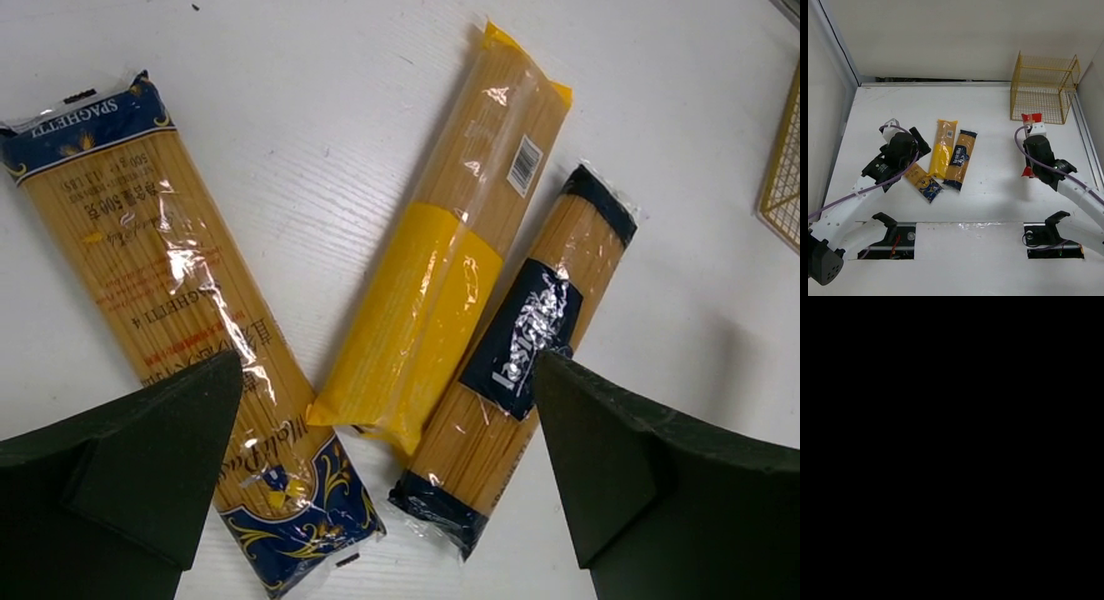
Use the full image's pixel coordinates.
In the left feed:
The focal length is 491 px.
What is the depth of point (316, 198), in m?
0.30
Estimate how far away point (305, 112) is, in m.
0.30
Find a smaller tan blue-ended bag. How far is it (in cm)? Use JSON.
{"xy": [473, 435], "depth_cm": 31.5}
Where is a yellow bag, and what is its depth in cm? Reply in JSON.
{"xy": [437, 281], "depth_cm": 30.6}
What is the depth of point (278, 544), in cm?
26.6
